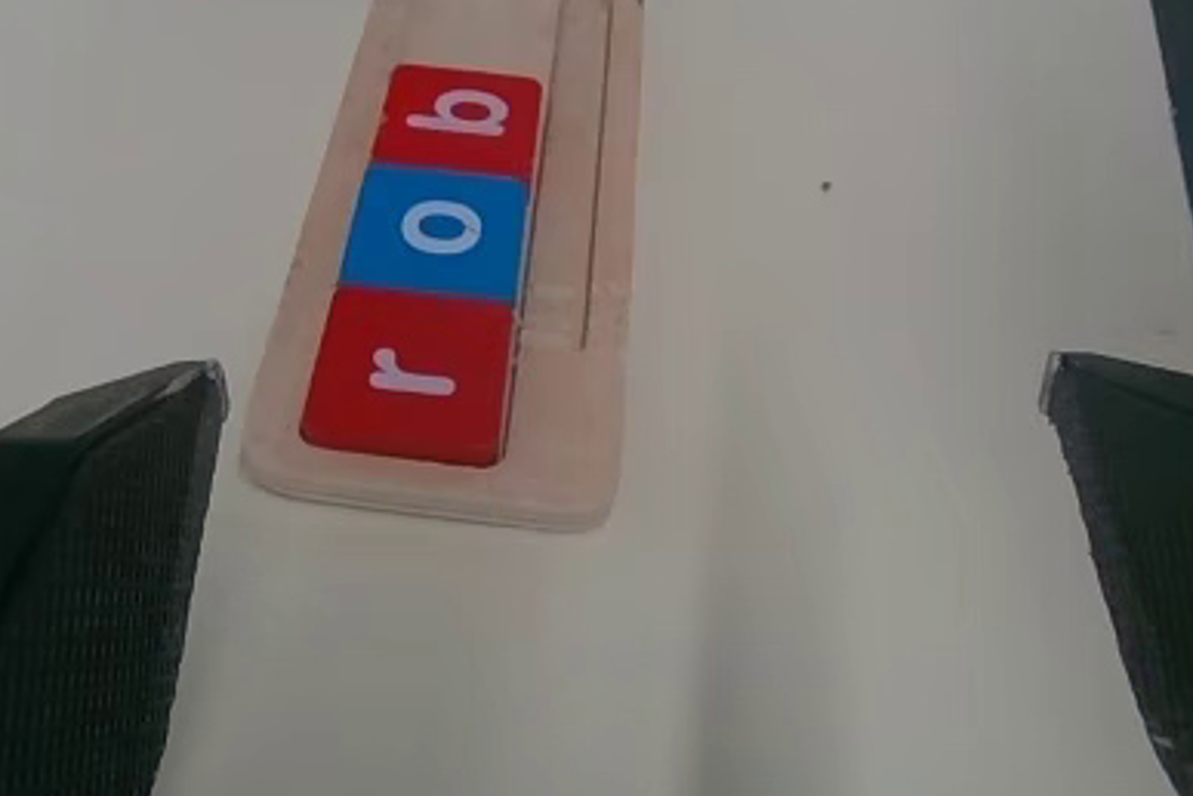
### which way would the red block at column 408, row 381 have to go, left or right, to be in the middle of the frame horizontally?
Right.

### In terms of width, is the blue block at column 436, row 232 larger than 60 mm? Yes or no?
No.

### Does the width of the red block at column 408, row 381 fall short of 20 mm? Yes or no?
No.

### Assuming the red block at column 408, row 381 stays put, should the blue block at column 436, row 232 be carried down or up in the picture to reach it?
Down.

